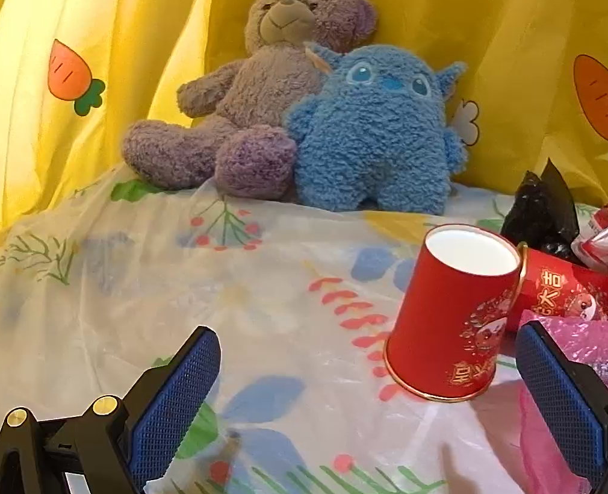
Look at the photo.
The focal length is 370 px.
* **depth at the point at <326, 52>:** 369 millimetres
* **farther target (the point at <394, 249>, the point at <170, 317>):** the point at <394, 249>
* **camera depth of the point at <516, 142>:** 347 millimetres
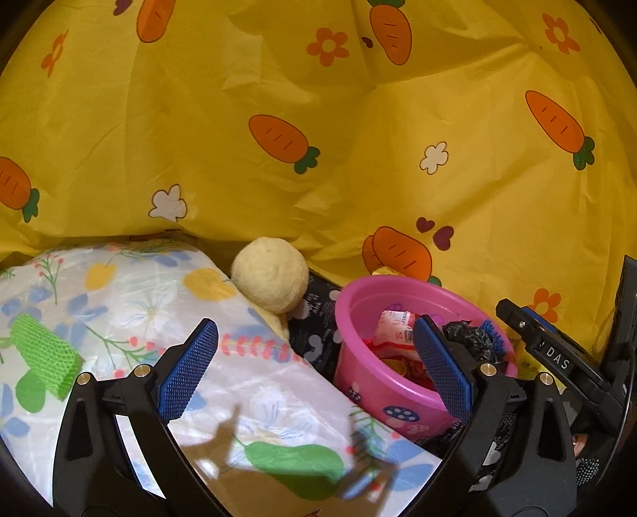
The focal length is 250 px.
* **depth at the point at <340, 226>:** 572 millimetres
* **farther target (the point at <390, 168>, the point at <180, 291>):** the point at <390, 168>
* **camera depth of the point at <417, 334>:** 107 millimetres
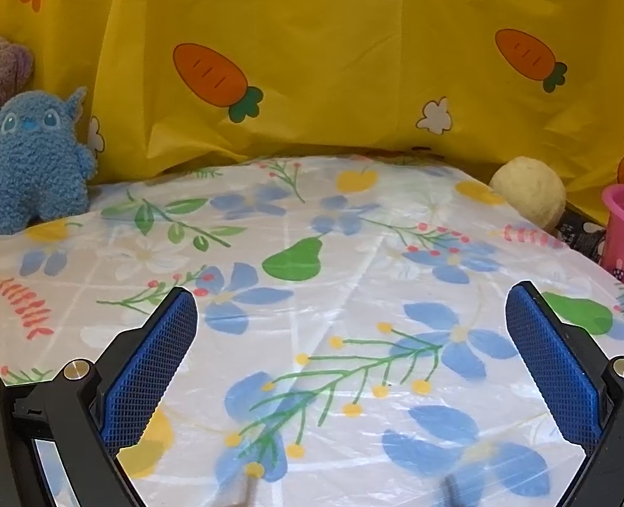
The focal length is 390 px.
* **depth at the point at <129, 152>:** 495 millimetres
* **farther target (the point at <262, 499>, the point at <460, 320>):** the point at <460, 320>
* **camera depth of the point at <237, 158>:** 606 millimetres
